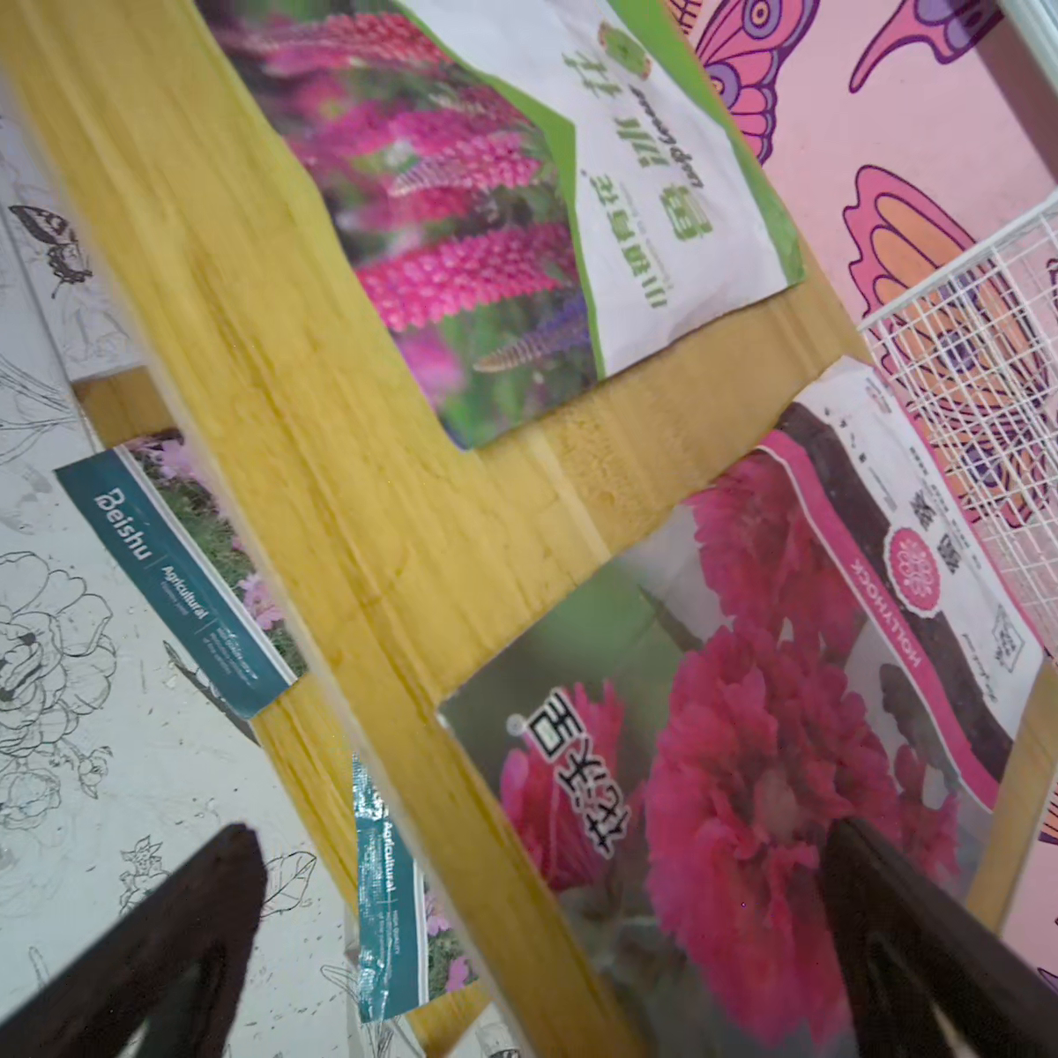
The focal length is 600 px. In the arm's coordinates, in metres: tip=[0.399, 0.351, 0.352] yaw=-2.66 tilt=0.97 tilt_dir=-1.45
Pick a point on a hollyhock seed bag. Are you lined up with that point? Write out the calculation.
Hollyhock seed bag: at (765, 733)
Spot straight below the gripper: (530, 856)
Offset right in the image ~ 0.056 m
Offset up in the image ~ 0.020 m
Image right, in the arm's axes = (cos(yaw), sin(yaw)) = (cos(-2.66), sin(-2.66)) = (-0.886, -0.463)
Image up, in the arm's axes = (-sin(yaw), cos(yaw)) = (0.463, -0.886)
Move = offset right * image right + offset up * image up = 0.056 * (-0.886, -0.463) + 0.020 * (0.463, -0.886) = (-0.040, -0.044) m
Goal = tip + move = (0.399, 0.351) + (-0.040, -0.044) = (0.359, 0.307) m
Length of the move = sqrt((-0.040)**2 + (-0.044)**2) = 0.059 m
Lined up (within 0.02 m)? 0.059 >= 0.02, so no
